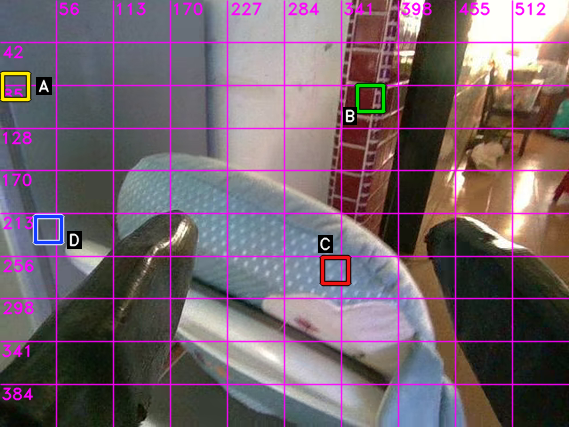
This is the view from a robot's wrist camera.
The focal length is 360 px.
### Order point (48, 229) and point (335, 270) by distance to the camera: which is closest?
point (335, 270)

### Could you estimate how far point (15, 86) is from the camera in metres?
0.460

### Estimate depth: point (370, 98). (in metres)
0.572

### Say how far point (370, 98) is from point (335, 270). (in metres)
0.428

